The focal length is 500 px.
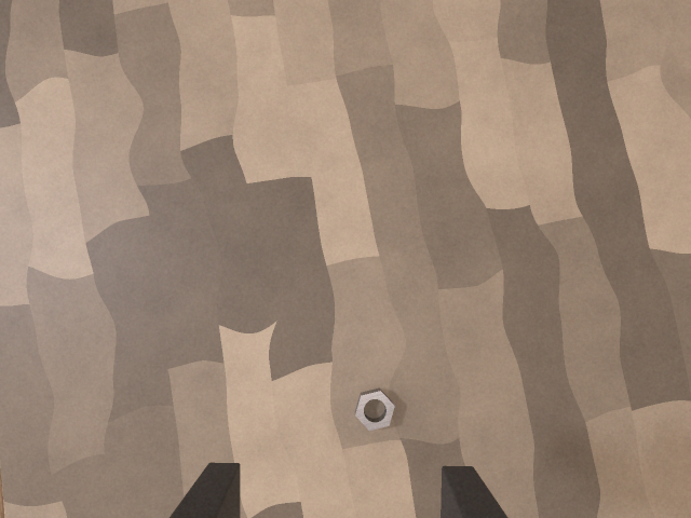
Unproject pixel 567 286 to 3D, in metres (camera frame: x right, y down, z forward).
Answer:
(0.170, 0.021, 0.385)

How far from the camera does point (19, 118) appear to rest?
397 millimetres

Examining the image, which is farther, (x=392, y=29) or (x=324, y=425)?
(x=392, y=29)

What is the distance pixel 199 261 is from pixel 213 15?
200 millimetres

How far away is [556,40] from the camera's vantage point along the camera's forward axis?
403 mm

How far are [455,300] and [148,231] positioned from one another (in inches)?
9.55

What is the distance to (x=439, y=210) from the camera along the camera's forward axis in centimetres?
39.0

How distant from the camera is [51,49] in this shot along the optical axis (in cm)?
40.2

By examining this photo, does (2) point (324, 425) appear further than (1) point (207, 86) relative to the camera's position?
No

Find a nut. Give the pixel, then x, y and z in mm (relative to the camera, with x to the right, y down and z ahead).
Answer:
(377, 421), at (23, 118, 365)

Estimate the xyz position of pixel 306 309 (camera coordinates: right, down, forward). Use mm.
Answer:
(-30, 38, 383)

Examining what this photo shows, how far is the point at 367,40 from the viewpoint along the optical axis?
403mm

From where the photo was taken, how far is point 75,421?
14.77 inches

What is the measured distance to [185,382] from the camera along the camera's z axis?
378mm

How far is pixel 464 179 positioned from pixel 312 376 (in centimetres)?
19.2

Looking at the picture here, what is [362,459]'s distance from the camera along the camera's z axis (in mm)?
373
